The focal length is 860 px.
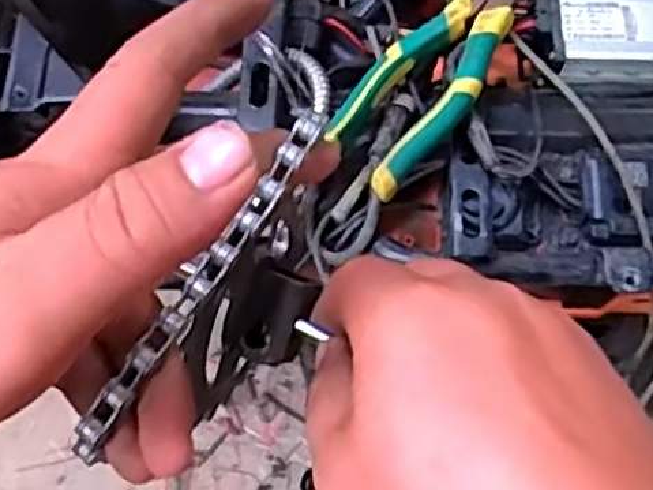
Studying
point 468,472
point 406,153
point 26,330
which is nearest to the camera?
point 26,330

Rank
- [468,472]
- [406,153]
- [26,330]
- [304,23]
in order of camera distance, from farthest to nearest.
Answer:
[304,23] > [406,153] > [468,472] > [26,330]

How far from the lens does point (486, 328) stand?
0.22 metres

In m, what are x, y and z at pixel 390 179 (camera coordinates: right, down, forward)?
(0.034, -0.035, 0.457)

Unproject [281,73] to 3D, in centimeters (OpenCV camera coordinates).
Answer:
(-2.7, -10.4, 51.7)

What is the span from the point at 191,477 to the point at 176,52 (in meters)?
0.58

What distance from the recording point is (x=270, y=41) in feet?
1.70

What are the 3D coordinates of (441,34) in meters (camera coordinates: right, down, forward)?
(0.068, -0.124, 0.500)

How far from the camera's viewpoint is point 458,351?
0.698ft

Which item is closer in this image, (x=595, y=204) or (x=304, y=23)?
(x=595, y=204)

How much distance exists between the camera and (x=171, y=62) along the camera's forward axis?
0.23m

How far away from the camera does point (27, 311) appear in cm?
17.6

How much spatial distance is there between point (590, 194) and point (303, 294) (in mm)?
258

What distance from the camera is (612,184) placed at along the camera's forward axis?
48.6cm

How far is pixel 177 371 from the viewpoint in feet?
0.84

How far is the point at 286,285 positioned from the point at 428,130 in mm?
204

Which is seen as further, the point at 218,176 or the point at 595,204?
the point at 595,204

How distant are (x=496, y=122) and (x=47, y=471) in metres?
0.49

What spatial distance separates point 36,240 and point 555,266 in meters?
0.35

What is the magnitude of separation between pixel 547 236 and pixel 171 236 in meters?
0.37

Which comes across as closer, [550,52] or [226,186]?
[226,186]

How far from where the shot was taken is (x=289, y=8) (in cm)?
53.8

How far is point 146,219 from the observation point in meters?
0.18
